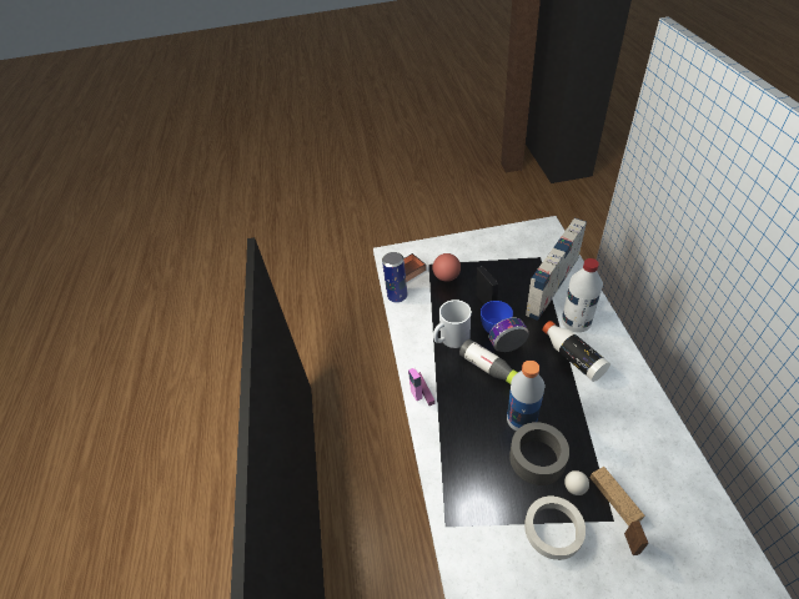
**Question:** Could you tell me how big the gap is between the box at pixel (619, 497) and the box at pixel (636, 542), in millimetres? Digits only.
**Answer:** 8

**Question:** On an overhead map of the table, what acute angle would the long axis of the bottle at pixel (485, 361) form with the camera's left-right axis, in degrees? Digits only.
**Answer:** 43

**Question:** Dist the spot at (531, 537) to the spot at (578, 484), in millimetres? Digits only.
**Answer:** 128

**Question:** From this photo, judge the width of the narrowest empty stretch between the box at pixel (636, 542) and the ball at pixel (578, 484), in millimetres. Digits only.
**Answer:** 86

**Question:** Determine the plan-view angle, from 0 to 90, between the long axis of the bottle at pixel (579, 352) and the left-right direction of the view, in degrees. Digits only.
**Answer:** 57

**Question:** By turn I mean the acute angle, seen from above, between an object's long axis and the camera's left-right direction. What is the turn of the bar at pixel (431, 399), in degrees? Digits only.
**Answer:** 69

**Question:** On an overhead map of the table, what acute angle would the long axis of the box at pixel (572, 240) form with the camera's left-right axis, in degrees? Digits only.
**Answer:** 55

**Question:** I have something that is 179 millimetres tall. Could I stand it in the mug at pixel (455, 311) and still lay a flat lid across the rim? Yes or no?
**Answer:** No.

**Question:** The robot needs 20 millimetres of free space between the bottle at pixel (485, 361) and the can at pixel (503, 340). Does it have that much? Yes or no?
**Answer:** No.

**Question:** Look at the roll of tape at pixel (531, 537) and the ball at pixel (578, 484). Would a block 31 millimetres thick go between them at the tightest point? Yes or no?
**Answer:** No.

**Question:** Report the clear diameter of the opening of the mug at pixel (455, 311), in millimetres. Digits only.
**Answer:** 66

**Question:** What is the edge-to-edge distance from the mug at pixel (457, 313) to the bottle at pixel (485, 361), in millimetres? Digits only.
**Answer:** 13

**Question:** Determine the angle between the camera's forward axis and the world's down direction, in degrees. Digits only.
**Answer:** 43

